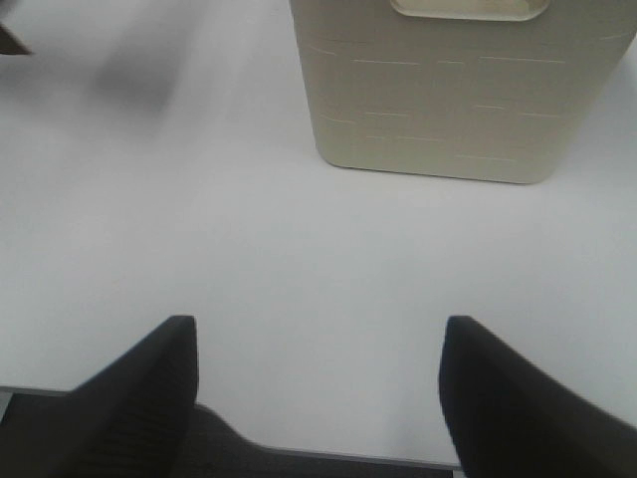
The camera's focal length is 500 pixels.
The straight-line distance between the gripper tips and the beige basket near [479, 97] is 18.6 centimetres.
